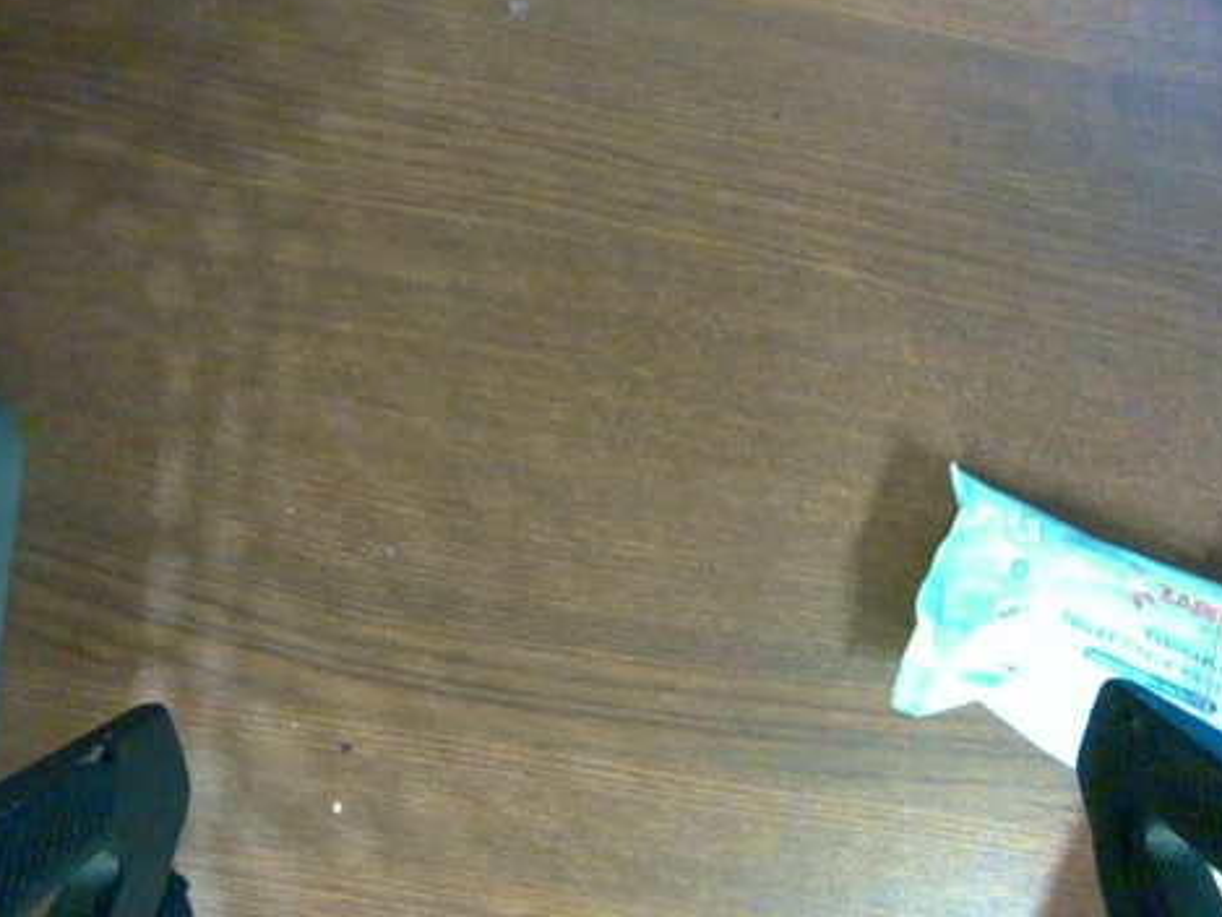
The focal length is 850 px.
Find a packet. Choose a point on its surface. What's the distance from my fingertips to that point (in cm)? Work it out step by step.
Where the fingertips would meet: at (604, 749), depth ≈ 9.5 cm
Packet: at (1056, 613), depth ≈ 26.3 cm
Ahead = object depth − fingertip depth = 26.3 − 9.5 = 16.8 cm
Right of the fingertips ≈ 14.0 cm
Down from the fingertips ≈ 1.7 cm
Total distance = √(ahead² + right² + down²) = √(16.8² + 14.0² + 1.7²) = 21.9 cm
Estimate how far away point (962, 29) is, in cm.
32.2
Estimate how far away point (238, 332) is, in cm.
29.2
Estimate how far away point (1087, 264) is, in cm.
31.3
